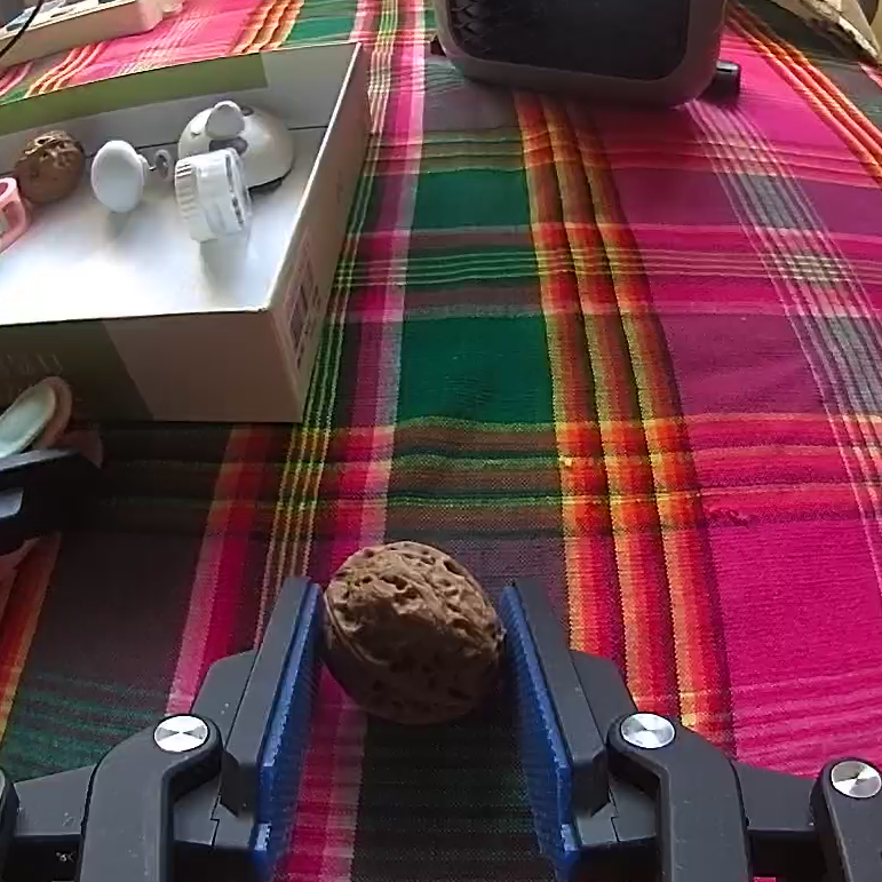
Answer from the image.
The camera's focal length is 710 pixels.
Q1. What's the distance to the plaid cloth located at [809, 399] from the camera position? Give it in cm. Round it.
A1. 15cm

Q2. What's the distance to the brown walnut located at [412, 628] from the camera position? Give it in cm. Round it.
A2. 10cm

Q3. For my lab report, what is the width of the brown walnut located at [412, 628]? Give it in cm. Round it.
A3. 3cm

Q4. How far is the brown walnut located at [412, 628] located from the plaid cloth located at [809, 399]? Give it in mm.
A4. 115mm

